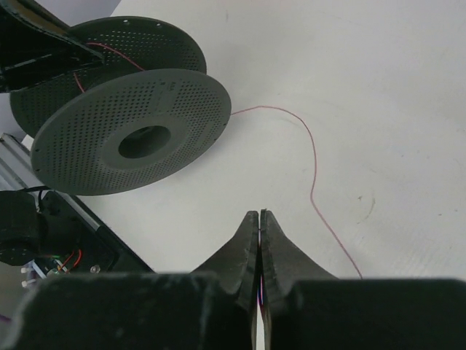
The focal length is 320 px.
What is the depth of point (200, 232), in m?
0.432
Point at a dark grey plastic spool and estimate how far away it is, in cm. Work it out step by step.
Position in the image: (136, 127)
Edge pixels: (32, 165), (229, 99)
Apparent size = √((229 − 32)² + (165 − 99)²) = 208 px
Physical size ≈ 18.5 cm
Distance = focal length × physical size ÷ apparent size = 320 × 18.5 ÷ 208 = 28.5 cm
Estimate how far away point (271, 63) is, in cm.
46.8
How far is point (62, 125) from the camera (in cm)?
24.1
